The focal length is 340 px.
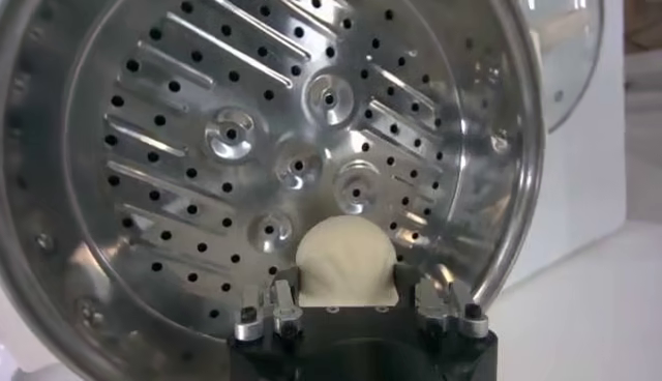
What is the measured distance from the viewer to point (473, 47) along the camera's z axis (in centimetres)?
23.4

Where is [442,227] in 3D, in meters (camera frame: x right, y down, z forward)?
(0.095, 0.027, 0.299)

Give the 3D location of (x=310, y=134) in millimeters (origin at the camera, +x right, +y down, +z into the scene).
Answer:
(-16, -45, 244)

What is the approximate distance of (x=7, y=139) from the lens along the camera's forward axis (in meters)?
0.15

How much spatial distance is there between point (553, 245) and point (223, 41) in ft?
1.94

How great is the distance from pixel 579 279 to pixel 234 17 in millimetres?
619

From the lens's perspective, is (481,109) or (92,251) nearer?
(92,251)

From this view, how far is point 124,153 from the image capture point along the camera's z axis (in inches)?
8.16

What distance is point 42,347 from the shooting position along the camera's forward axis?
17.3cm

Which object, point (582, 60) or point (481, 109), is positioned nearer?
point (481, 109)

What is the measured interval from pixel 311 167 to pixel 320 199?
0.03m

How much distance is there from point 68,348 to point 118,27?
16.8 centimetres

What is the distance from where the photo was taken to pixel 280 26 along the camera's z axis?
0.722 feet

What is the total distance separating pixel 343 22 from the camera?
0.23 metres

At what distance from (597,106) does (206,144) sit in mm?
589

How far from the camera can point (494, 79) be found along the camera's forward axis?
0.23 meters

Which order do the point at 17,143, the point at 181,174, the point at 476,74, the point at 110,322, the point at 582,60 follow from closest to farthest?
the point at 17,143 < the point at 110,322 < the point at 181,174 < the point at 476,74 < the point at 582,60

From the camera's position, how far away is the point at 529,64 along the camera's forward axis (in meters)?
0.21

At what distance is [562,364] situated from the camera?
1.412 ft

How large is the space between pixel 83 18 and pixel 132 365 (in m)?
0.18

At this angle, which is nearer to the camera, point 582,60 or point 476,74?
point 476,74

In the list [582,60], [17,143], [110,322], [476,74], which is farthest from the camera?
[582,60]

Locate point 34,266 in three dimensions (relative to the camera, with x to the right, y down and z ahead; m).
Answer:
(-0.136, 0.032, 0.154)
